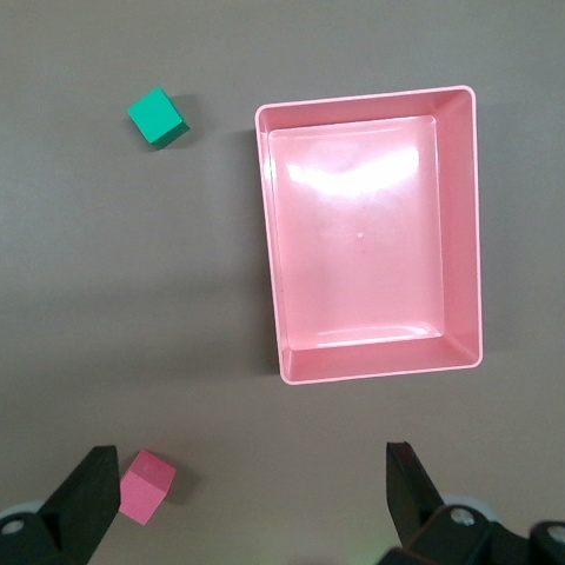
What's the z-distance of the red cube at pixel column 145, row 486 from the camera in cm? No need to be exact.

61cm

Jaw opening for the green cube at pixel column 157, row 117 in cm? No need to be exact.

5cm

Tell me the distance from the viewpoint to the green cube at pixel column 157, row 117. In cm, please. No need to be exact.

54cm

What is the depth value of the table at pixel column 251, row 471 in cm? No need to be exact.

67cm

